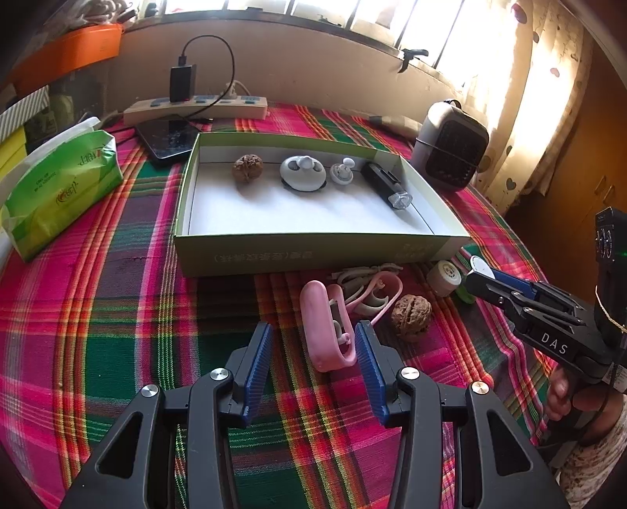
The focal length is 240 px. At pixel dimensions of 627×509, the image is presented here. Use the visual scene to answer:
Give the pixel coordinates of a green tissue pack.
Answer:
(59,184)

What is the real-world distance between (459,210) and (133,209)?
0.405 meters

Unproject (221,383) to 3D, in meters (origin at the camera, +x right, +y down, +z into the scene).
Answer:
(-0.031, 0.040, 0.071)

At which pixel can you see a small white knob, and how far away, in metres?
[341, 172], 0.233 metres

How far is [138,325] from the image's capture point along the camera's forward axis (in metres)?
0.109

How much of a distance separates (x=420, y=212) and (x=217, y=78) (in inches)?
19.26

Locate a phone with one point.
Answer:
[169, 137]

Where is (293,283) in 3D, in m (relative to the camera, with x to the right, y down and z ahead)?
(-0.013, 0.011, 0.155)

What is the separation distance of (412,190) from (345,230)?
0.125 m

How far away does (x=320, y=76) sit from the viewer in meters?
0.430

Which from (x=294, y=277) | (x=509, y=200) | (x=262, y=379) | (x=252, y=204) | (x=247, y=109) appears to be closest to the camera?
(x=262, y=379)

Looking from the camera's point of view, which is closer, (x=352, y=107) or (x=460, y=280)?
(x=460, y=280)

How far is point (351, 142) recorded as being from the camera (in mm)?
363

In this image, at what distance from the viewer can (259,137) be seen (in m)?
0.212

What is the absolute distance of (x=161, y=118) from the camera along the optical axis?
0.858 ft

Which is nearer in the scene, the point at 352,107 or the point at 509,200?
the point at 352,107

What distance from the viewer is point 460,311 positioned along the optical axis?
0.180 metres

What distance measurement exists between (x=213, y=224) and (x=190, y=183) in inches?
1.49

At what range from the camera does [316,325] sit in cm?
11.8

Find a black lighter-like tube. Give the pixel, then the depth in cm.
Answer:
(386, 186), 24.2 cm

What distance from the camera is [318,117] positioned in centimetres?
42.0

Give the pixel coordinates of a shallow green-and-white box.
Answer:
[314, 250]

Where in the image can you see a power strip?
[196, 107]
